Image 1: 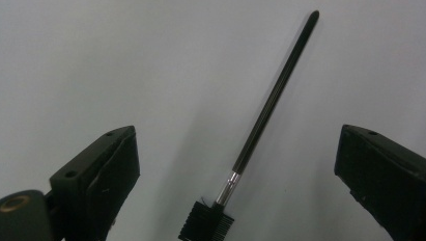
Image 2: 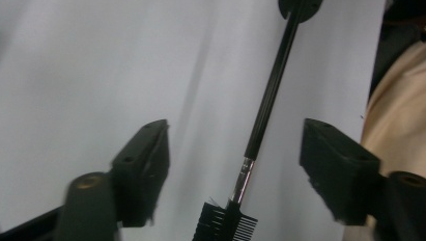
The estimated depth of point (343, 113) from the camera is 17.9 centimeters.
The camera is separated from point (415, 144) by 20.3 centimeters.
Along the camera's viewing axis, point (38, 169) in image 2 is 15.0 centimeters out.
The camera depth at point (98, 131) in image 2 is 15.9 centimeters.
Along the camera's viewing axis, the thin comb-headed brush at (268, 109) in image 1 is 14.0 centimeters out.
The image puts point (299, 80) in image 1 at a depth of 14.4 centimeters.
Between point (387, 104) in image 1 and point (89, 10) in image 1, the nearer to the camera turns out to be point (387, 104) in image 1.
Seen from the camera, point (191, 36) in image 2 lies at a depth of 18.0 centimeters.
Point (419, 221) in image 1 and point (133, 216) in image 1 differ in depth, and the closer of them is point (419, 221) in image 1.
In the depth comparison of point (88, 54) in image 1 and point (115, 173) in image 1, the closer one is point (115, 173) in image 1.
